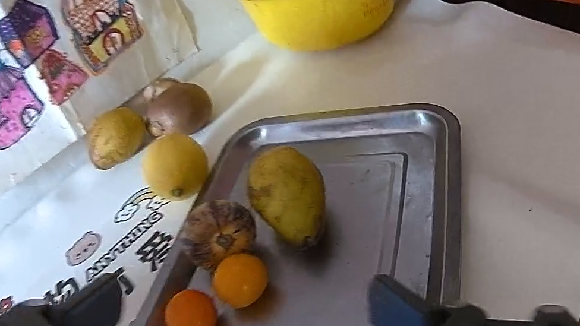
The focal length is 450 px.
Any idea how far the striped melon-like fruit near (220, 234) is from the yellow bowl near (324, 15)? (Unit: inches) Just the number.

10.0

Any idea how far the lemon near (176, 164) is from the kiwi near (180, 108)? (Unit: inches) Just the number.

3.8

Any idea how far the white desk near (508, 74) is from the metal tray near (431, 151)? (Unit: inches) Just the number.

5.0

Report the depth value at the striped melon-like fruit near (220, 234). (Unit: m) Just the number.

0.288

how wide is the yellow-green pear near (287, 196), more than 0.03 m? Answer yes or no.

Yes.

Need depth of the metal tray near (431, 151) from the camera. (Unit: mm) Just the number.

314

